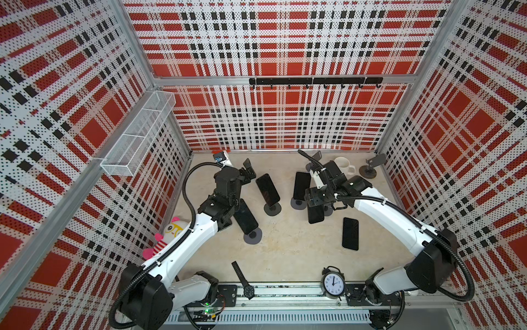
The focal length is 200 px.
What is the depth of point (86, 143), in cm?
60.5
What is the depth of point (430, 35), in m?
0.794
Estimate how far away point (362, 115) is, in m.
1.091
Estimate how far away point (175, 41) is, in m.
0.803
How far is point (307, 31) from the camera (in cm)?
77.8
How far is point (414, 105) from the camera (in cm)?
96.0
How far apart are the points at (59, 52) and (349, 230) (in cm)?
114.5
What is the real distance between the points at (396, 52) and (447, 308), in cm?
100.4
